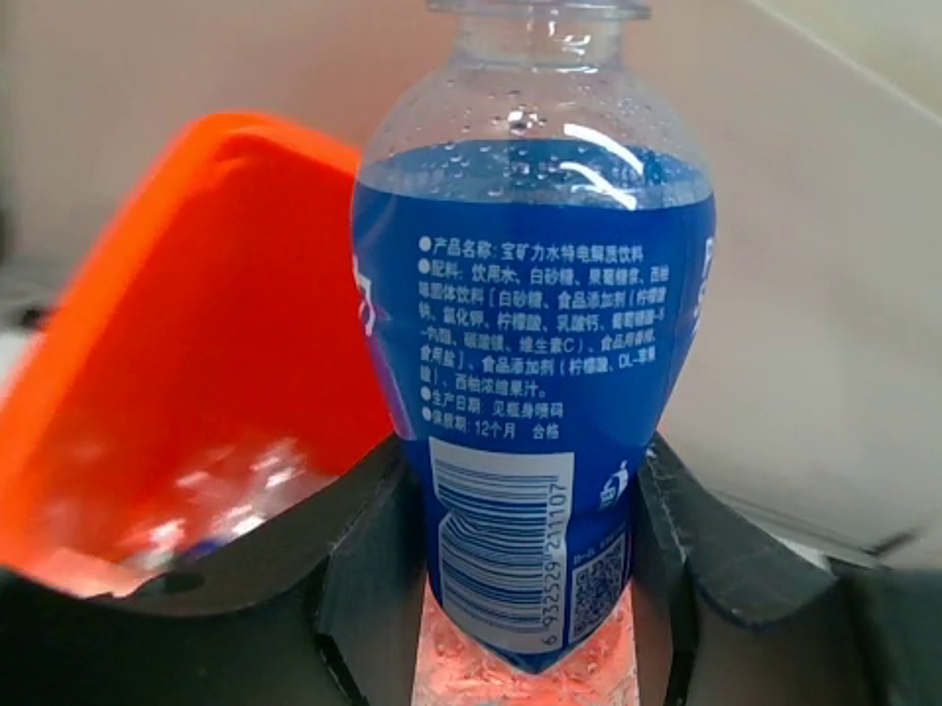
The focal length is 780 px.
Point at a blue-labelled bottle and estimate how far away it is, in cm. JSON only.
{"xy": [531, 211], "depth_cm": 9.7}
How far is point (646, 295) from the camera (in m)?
0.11
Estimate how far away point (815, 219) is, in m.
0.67
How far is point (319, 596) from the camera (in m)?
0.08
